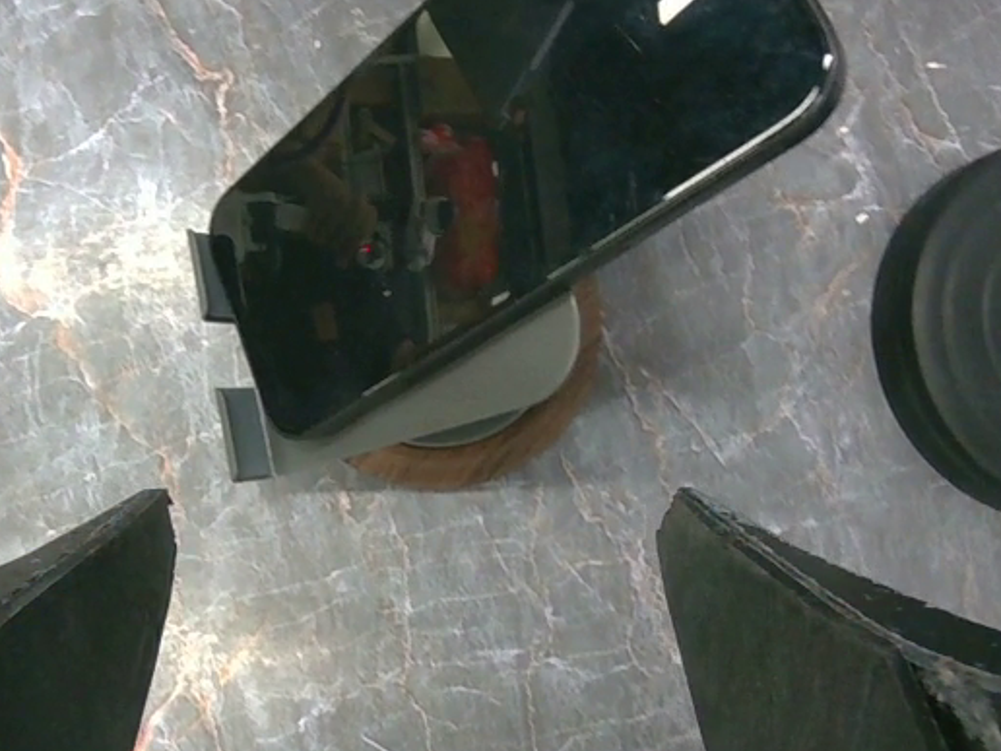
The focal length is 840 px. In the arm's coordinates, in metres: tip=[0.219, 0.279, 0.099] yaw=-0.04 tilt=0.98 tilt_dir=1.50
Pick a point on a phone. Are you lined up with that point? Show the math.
Phone: pixel (602, 72)
Spot straight below the gripper: (403, 499)
Offset right in the picture ≈ 0.034 m
Offset up in the picture ≈ 0.079 m
Picture right, in the arm's axes = (cos(yaw), sin(yaw)) = (cos(-0.04), sin(-0.04)) = (0.999, -0.040)
Picture up, in the arm's axes = (-sin(yaw), cos(yaw)) = (0.040, 0.999)
Move = offset right · picture right + offset up · picture up = 0.034 · (0.999, -0.040) + 0.079 · (0.040, 0.999) = (0.037, 0.078) m
New position = tip + move = (0.219, 0.279) + (0.037, 0.078) = (0.256, 0.357) m
Length of the move = √(0.037² + 0.078²) = 0.086 m
Lined up (within 0.02 m)? 0.086 ≥ 0.02, so no
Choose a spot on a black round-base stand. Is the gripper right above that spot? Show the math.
Black round-base stand: pixel (992, 377)
Spot straight below the gripper: (403, 499)
Offset right in the picture ≈ 0.161 m
Offset up in the picture ≈ 0.034 m
Picture right, in the arm's axes = (cos(yaw), sin(yaw)) = (cos(-0.04), sin(-0.04)) = (0.999, -0.040)
Picture up, in the arm's axes = (-sin(yaw), cos(yaw)) = (0.040, 0.999)
Move = offset right · picture right + offset up · picture up = 0.161 · (0.999, -0.040) + 0.034 · (0.040, 0.999) = (0.162, 0.028) m
New position = tip + move = (0.219, 0.279) + (0.162, 0.028) = (0.381, 0.307) m
Length of the move = √(0.162² + 0.028²) = 0.164 m
Lined up (within 0.02 m)? 0.164 ≥ 0.02, so no
